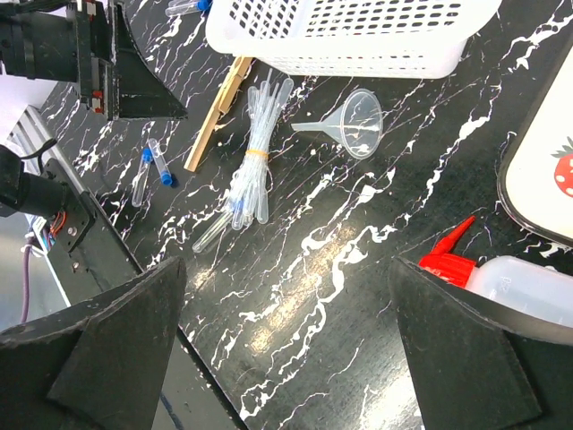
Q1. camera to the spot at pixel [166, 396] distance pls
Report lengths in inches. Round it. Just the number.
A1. 16

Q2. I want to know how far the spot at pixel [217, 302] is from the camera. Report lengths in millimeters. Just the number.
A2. 398

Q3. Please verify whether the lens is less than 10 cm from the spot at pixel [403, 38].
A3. No

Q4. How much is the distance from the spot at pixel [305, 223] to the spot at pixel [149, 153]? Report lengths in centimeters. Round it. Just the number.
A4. 28

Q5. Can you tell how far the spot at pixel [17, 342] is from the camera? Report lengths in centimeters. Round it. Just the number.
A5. 6

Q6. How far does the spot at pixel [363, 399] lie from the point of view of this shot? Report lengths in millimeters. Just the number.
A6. 302

